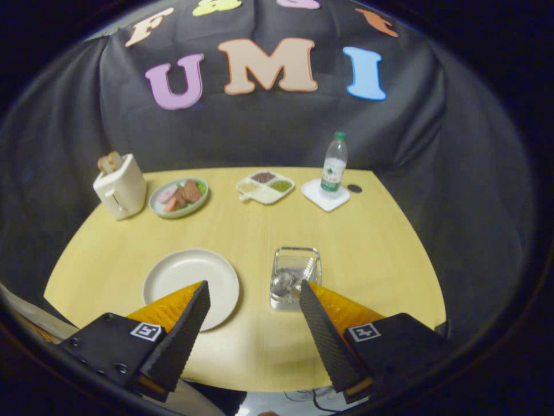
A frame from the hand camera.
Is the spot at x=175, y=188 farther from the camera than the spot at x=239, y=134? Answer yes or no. no
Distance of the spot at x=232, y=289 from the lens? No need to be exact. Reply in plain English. From the lens, the spot at x=232, y=289 is about 322 mm away.
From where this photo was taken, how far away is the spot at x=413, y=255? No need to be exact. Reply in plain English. The camera is separated from the spot at x=413, y=255 by 382 mm.
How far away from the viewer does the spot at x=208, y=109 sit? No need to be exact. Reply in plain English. Looking through the camera, the spot at x=208, y=109 is about 617 mm away.
